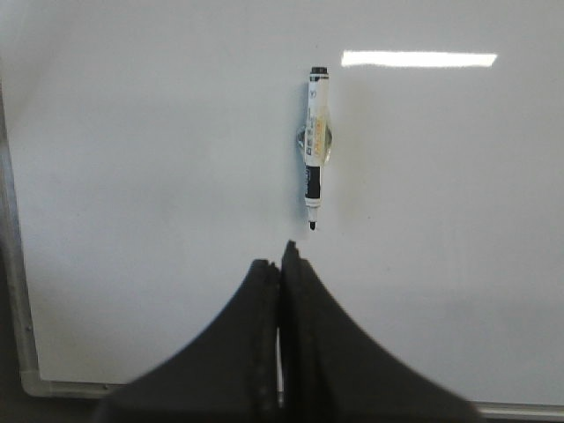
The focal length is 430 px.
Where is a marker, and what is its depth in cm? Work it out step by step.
Pixel: (315, 123)
Opposite edges: (311, 229), (319, 67)
Span in the image = sqrt((319 - 311)**2 + (229 - 67)**2) = 162 px
Real span ~ 14.0 cm
Depth = focal length * real span / span in the image = 430 * 14.0 / 162 = 37.2 cm
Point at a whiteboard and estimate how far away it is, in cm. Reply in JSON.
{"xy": [155, 114], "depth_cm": 38.0}
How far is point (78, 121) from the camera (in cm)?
38.6
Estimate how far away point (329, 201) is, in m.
0.390
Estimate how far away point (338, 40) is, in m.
0.358
